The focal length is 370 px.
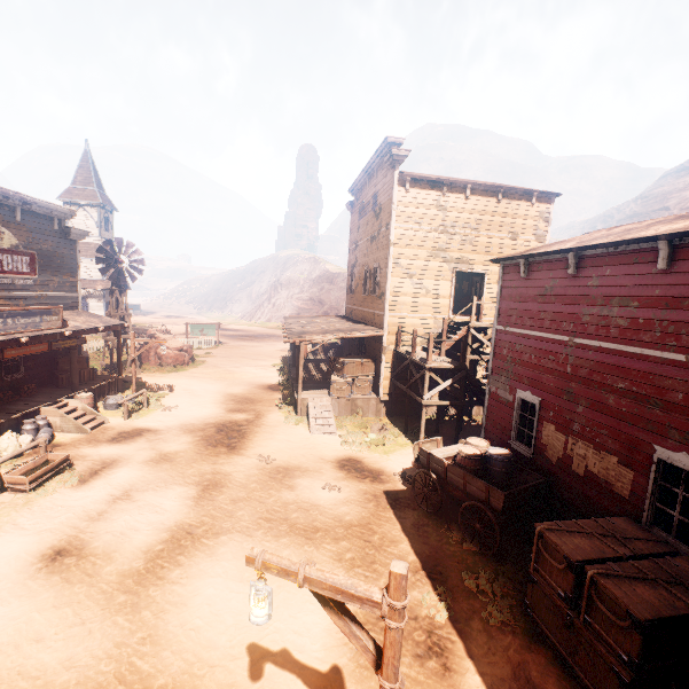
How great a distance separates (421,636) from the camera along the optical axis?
6.33 metres

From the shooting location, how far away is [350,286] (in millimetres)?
25004

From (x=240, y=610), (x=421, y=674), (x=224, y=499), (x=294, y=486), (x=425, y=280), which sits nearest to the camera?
(x=421, y=674)

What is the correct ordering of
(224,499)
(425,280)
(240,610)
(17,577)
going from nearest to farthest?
(240,610) → (17,577) → (224,499) → (425,280)

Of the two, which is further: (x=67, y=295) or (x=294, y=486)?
(x=67, y=295)

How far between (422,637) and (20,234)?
19061 millimetres

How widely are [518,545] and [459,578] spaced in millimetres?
2152

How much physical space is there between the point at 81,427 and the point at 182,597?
991cm

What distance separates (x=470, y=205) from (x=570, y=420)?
462 inches

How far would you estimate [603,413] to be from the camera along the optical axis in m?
7.82

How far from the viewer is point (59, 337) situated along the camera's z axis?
14255 mm

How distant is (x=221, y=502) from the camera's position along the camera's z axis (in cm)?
999

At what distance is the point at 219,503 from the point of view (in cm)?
992

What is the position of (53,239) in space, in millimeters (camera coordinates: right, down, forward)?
(-12949, -4692, 16379)

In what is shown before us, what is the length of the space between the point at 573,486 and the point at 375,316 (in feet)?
38.8

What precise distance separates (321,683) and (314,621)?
3.45 ft

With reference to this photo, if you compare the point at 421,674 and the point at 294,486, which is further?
the point at 294,486

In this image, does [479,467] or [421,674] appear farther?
[479,467]

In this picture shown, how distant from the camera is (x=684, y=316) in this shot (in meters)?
6.32

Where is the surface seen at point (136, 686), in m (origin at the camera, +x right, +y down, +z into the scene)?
(-3.00, 4.94, 5.32)

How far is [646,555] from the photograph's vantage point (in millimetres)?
6097

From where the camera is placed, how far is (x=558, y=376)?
359 inches

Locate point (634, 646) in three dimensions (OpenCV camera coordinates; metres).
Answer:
(3.91, 4.07, 4.93)
